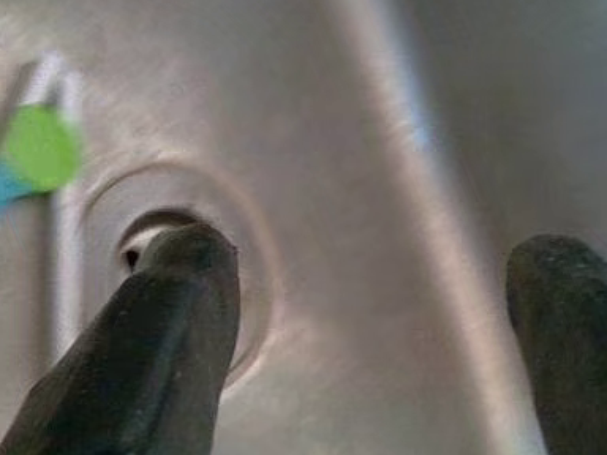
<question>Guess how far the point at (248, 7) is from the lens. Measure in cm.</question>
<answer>Its depth is about 27.8 cm.</answer>
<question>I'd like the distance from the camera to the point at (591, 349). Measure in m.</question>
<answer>It's 0.072 m away.</answer>
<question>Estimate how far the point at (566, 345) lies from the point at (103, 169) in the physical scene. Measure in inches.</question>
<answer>Around 7.1 in, point to point.</answer>
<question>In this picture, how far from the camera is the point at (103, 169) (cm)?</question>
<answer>It's about 22.3 cm away.</answer>
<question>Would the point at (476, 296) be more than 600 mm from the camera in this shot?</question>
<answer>no</answer>
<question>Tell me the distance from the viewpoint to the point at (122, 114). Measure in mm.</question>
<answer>That's 232 mm.</answer>
